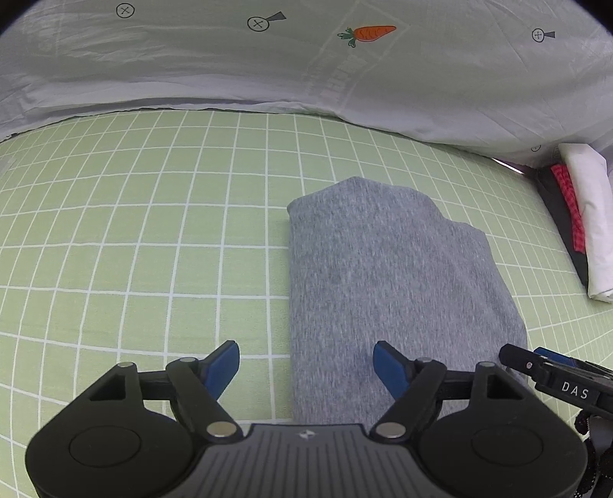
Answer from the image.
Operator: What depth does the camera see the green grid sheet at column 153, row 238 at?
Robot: About 22.3 centimetres.
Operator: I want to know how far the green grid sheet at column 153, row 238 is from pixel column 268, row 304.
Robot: About 11.8 centimetres.
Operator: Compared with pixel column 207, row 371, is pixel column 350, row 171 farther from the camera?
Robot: Yes.
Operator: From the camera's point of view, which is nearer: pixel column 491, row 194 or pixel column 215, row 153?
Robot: Pixel column 215, row 153.
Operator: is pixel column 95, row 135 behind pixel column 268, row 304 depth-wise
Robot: Yes.
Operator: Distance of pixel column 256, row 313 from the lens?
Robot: About 21.4 centimetres.
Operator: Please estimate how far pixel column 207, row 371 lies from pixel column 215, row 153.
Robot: About 26.8 centimetres.
